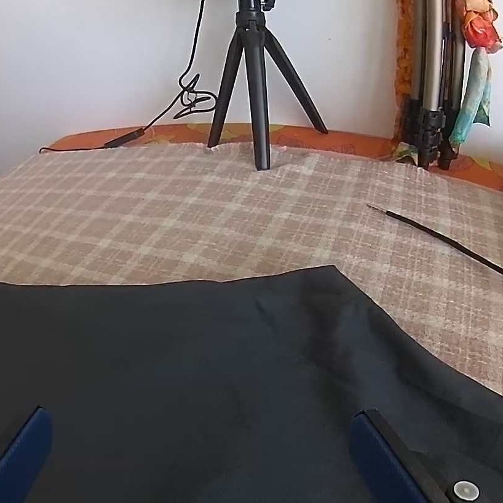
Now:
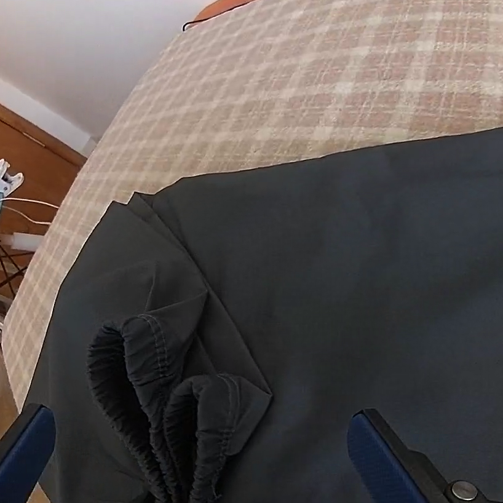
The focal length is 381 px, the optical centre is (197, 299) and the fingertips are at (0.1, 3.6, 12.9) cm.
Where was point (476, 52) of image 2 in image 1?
[197, 231]
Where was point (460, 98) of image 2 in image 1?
[166, 262]
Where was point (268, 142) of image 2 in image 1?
[45, 269]
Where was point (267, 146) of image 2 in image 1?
[44, 271]
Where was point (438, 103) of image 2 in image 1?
[151, 264]
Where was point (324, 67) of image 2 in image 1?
[100, 224]
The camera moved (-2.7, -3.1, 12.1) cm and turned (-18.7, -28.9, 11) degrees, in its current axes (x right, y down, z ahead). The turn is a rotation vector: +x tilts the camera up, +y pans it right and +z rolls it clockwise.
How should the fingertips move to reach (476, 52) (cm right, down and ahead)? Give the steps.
In image 1: (197, 231)
Lens distortion: too large to triangulate
Depth ≈ 13.6 cm
Right of the camera ≈ 15.9 cm
Down from the camera ≈ -14.0 cm
Offset = (right, down, depth) - fingertips = (15.9, -14.0, 13.6) - (0.1, 3.6, 12.9) = (15.8, -17.6, 0.7) cm
Is that point where the fingertips would close? no
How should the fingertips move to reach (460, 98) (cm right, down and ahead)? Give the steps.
In image 1: (166, 262)
Lens distortion: too large to triangulate
Depth ≈ 13.9 cm
Right of the camera ≈ 13.4 cm
Down from the camera ≈ -10.3 cm
Offset = (right, down, depth) - fingertips = (13.4, -10.3, 13.9) - (0.1, 3.6, 12.9) = (13.3, -13.9, 1.0) cm
Is that point where the fingertips would close? no
